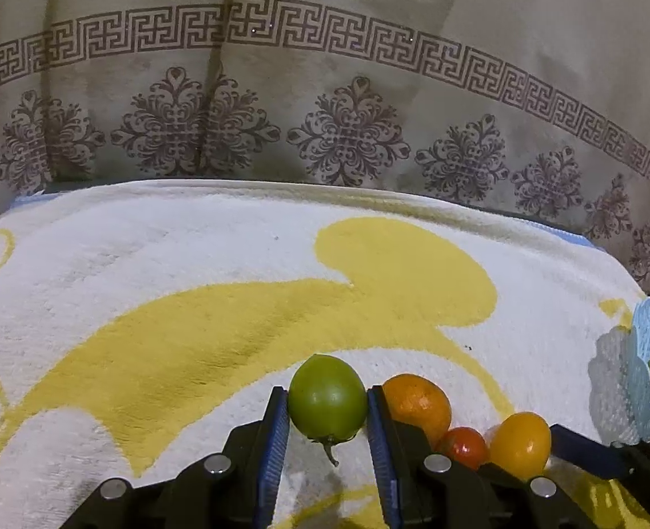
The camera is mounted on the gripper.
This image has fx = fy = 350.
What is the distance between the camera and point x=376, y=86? 34 cm
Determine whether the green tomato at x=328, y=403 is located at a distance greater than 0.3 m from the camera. no
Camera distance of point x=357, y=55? 32 cm
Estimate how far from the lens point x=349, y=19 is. 29 cm
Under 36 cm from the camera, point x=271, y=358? yes
